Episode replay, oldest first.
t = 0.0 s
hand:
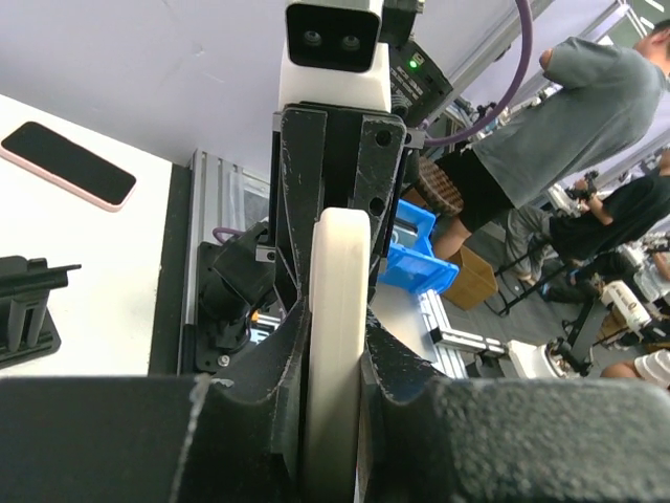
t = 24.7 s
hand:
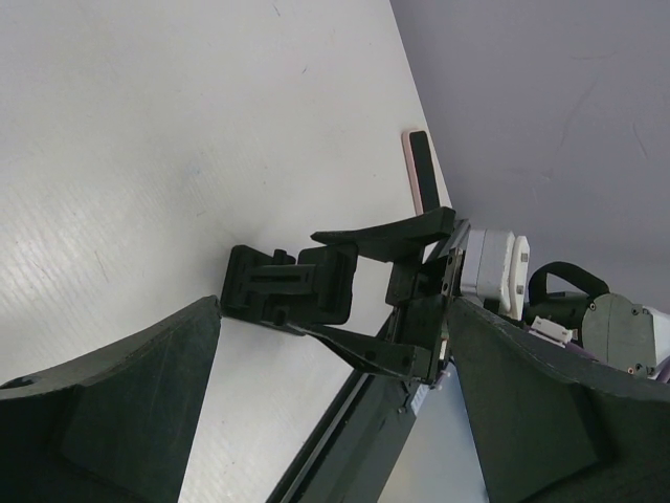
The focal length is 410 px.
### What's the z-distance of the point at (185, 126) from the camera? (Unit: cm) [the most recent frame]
35.6

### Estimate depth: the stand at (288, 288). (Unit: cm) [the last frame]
33.4

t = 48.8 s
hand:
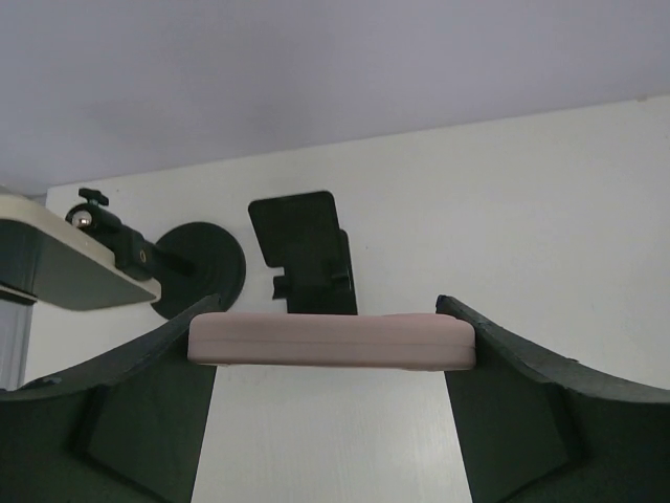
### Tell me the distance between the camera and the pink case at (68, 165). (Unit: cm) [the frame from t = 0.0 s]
52.8

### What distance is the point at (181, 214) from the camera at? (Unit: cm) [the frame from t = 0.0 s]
62.3

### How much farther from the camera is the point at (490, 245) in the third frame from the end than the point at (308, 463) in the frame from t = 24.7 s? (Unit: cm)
333.7

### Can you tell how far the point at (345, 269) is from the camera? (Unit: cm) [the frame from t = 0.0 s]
10.0

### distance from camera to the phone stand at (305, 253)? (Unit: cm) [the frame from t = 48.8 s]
34.8

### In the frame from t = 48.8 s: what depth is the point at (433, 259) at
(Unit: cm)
42.0

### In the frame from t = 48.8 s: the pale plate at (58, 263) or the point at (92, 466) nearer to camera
point at (92, 466)

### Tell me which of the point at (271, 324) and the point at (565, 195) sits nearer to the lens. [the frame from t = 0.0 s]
point at (271, 324)

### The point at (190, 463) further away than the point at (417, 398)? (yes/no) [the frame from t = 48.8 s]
no

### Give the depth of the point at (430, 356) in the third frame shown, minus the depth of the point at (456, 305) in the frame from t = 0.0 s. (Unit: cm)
-288.0

